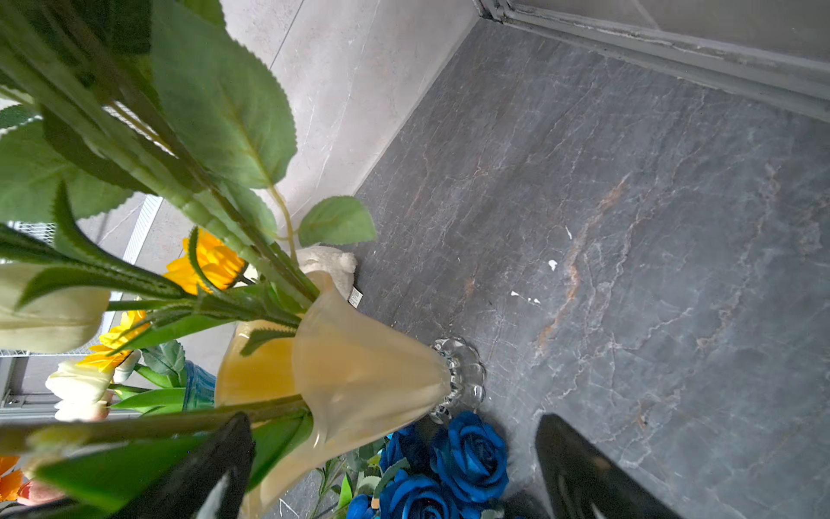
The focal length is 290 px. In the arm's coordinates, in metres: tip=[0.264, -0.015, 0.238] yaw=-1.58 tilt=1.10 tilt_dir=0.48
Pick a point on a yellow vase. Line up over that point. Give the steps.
Yellow vase: at (367, 377)
Where the gripper would land: (584, 415)
Offset right in the picture ≈ -0.080 m
Offset up in the picture ≈ 0.021 m
Picture right, in the arm's axes = (cos(yaw), sin(yaw)) = (cos(-1.58), sin(-1.58)) = (-0.009, -1.000)
Picture up, in the arm's axes = (-sin(yaw), cos(yaw)) = (1.000, -0.009)
Move = offset right × picture right + offset up × picture up = -0.080 × (-0.009, -1.000) + 0.021 × (1.000, -0.009) = (0.022, 0.080) m
Target = tip + move = (0.264, -0.015) + (0.022, 0.080) = (0.286, 0.065) m
Distance to move = √(0.022² + 0.080²) = 0.083 m
Lined up before moving (within 0.02 m)? 0.083 ≥ 0.02, so no
